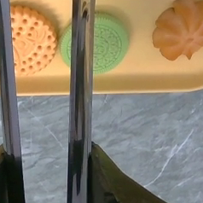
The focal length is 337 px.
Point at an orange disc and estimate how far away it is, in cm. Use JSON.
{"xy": [28, 38], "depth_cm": 20.6}
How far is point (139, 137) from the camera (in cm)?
29.5
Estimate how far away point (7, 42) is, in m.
0.12
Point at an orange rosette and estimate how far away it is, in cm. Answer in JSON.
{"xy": [188, 27], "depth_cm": 20.7}
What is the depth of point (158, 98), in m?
0.26
